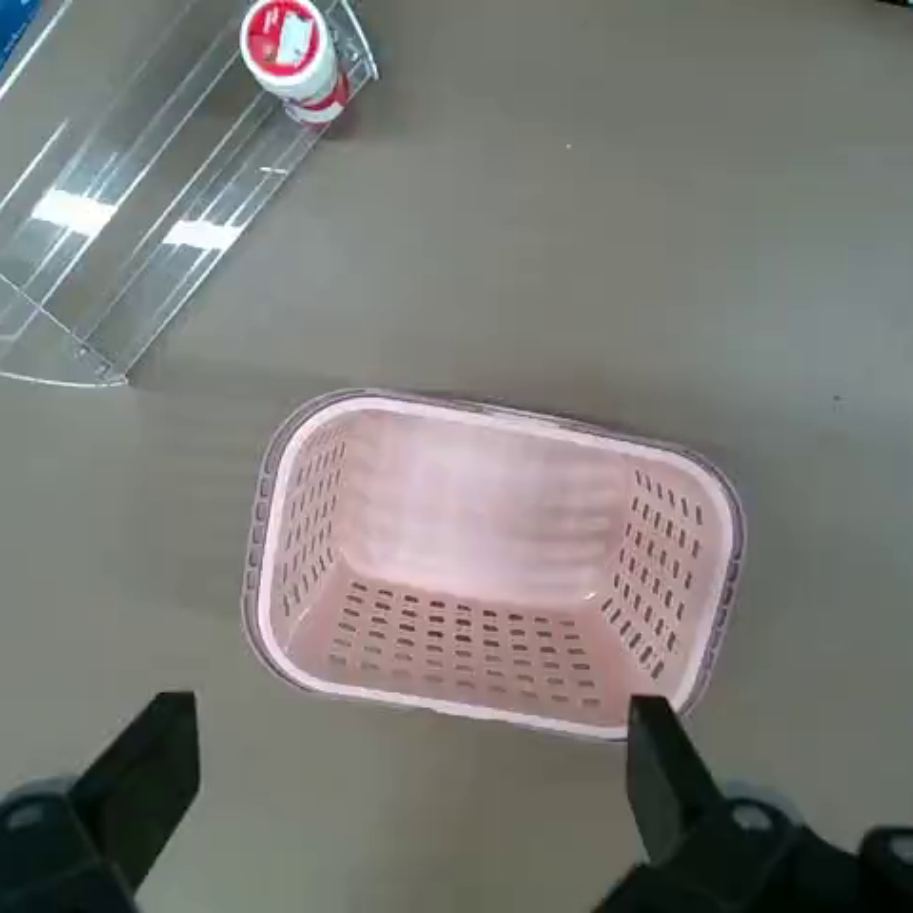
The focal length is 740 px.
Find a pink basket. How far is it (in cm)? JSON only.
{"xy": [491, 573], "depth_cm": 62.9}
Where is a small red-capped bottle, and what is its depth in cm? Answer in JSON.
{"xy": [291, 46], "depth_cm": 44.5}
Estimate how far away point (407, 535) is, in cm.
62.2
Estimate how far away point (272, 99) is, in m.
0.558
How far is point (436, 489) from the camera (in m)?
0.615
